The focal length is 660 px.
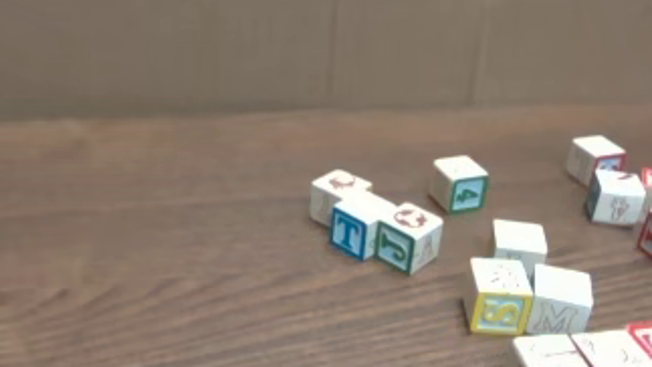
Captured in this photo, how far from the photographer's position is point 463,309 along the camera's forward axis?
1.268 feet

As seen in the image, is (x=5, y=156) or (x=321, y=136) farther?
(x=321, y=136)

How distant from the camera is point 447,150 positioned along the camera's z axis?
573 mm

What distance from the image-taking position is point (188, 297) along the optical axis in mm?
380

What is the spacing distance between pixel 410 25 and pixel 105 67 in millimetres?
282

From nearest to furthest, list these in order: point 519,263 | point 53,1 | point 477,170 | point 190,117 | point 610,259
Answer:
point 519,263, point 610,259, point 477,170, point 53,1, point 190,117

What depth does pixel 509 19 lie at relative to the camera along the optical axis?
2.092 feet

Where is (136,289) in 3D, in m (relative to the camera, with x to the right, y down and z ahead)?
(-0.113, 0.063, 0.384)

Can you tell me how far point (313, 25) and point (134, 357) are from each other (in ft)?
1.206

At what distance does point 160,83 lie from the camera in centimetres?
60.1

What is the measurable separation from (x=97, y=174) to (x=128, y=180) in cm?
2.7

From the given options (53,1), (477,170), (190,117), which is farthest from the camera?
(190,117)

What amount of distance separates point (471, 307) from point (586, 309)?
6.0 centimetres

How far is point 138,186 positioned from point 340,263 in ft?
0.568

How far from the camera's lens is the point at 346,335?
0.360 metres

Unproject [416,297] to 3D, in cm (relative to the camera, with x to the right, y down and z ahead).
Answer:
(5.4, 6.8, 39.3)

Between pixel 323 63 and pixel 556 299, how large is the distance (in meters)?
0.345

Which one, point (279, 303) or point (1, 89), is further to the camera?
point (1, 89)

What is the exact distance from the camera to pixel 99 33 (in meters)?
0.572

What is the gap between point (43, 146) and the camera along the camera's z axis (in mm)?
538

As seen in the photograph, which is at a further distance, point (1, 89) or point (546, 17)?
point (546, 17)

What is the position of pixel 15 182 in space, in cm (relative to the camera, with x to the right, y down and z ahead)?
(-23.4, -0.1, 48.5)

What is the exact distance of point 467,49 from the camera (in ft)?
2.109
